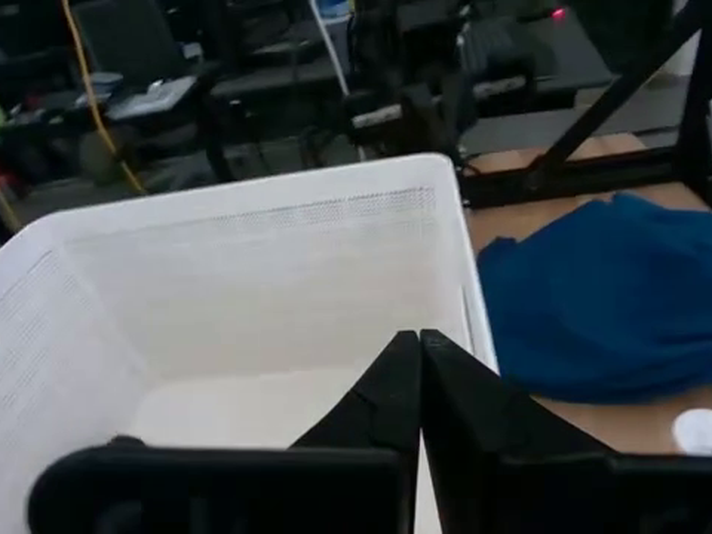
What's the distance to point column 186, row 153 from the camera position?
244.9 centimeters.
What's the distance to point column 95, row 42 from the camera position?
228.5 centimeters.
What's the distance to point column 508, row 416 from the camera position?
6.6 centimeters.
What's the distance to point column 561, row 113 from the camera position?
80.9 centimeters.
